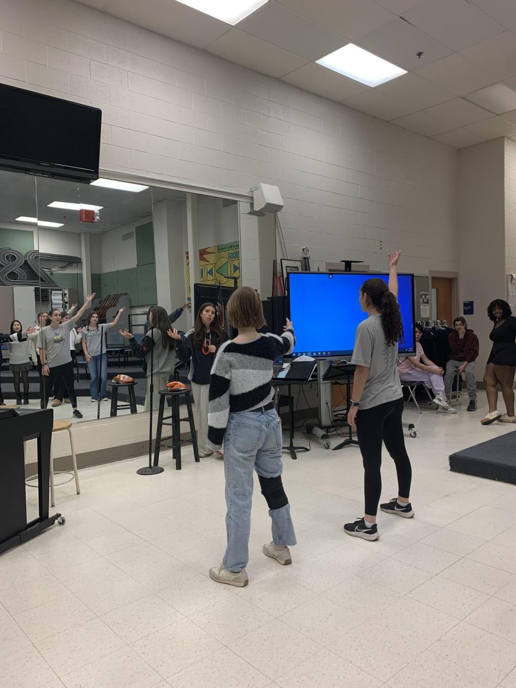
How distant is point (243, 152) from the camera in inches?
216

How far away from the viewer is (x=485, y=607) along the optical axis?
2.18m

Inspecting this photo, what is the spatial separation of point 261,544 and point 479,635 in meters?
1.22

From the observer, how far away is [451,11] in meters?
4.76

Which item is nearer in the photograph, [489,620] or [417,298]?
[489,620]

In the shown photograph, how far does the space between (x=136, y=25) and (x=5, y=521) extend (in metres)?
4.28

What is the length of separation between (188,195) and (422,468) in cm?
332

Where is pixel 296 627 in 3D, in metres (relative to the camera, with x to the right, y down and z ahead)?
(0.16, 1.15, 2.07)

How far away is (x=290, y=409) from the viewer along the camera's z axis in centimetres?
488

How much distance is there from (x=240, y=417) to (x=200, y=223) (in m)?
3.25

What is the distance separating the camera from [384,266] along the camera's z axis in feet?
23.6

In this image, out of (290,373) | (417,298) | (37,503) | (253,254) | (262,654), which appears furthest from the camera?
(417,298)

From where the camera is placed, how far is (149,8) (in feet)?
14.4

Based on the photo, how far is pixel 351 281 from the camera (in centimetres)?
507

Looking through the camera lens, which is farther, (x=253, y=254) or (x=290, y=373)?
(x=253, y=254)

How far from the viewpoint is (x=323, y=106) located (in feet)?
21.0

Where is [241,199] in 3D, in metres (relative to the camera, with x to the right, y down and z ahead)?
(-0.17, -1.55, 5.44)

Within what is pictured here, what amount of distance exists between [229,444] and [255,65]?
4.67 meters

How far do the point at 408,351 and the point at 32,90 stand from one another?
13.1 feet

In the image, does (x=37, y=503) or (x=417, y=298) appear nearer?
(x=37, y=503)

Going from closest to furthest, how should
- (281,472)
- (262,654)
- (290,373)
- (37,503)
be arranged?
(262,654)
(281,472)
(37,503)
(290,373)

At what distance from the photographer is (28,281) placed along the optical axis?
157 inches

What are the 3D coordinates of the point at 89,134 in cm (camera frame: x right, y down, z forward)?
(-129, -160, 389)
